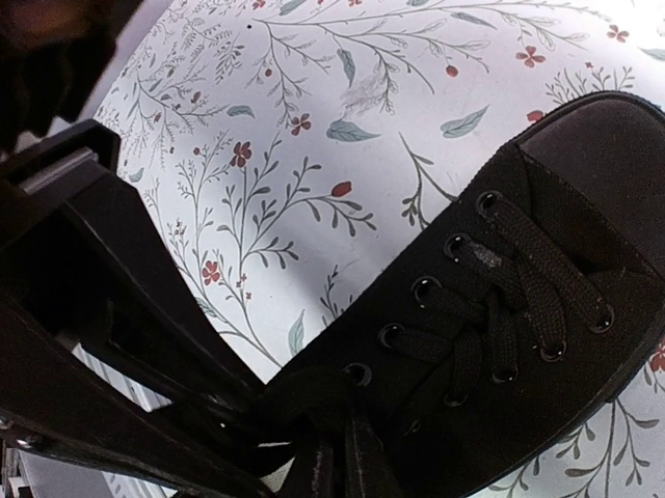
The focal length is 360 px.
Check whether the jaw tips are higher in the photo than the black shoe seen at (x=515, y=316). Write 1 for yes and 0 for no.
0
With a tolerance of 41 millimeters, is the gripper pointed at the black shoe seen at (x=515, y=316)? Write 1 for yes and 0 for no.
0
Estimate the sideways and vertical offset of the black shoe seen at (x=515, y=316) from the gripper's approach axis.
48 millimeters right; 33 millimeters up
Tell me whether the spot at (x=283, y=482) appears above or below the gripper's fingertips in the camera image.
below
